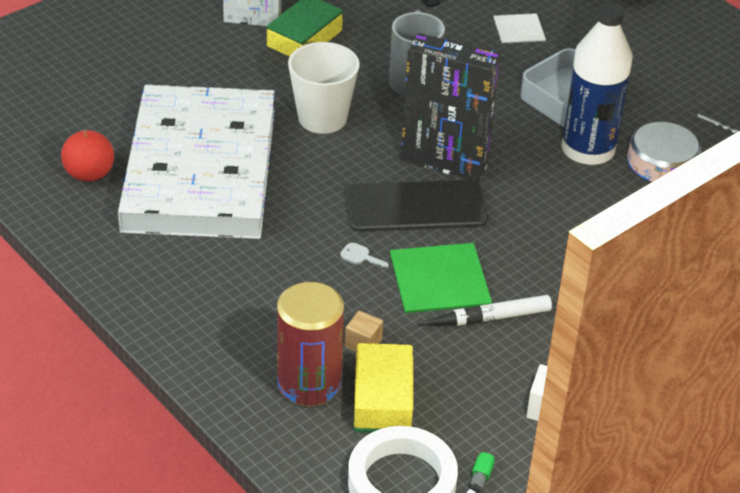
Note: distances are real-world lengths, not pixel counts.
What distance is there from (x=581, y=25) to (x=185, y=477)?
87.1 cm

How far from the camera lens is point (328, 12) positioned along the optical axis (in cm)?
211.2

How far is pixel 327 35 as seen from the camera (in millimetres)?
2111

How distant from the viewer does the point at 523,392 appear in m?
1.686

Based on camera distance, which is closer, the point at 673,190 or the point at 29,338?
the point at 673,190

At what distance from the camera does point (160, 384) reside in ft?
5.500

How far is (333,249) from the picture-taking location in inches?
72.22

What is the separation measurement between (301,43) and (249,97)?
5.13 inches

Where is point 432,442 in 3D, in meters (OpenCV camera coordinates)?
(0.062, 0.195, 1.601)

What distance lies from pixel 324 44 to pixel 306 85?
0.260ft

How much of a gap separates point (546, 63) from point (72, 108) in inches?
23.70

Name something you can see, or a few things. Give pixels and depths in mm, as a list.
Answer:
- phone [415,206]: 1881 mm
- tile [519,28]: 2157 mm

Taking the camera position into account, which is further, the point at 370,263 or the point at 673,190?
the point at 370,263

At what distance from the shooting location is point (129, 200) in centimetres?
183.5

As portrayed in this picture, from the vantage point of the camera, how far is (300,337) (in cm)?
158.8

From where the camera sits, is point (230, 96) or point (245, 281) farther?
point (230, 96)

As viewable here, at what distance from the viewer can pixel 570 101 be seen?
6.321 ft

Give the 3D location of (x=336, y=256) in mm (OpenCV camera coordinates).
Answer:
(-38, 12, 1825)
